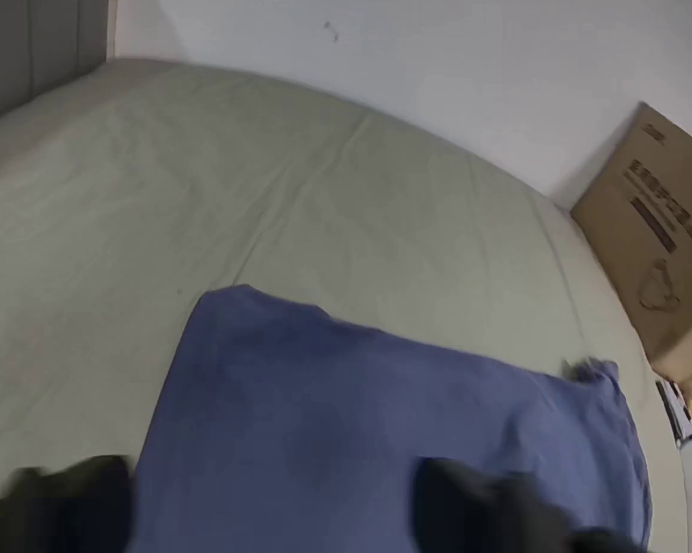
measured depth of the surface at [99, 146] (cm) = 34.9
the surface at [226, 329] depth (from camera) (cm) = 24.4
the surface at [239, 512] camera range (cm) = 16.1
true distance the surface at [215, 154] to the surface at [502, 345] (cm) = 42.8
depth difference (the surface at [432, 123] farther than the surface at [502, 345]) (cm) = 50.5
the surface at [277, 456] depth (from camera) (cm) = 19.5
